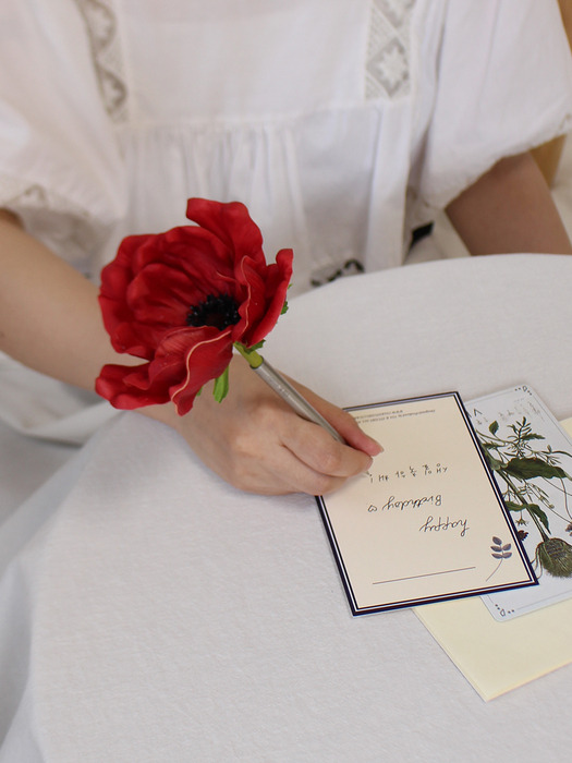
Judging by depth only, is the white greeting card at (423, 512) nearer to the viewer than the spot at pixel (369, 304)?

Yes.

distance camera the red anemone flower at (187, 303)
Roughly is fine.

571 millimeters.

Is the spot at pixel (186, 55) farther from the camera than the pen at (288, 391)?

Yes.

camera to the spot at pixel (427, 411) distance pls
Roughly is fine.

683 millimeters.

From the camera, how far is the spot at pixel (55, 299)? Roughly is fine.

769 millimeters.

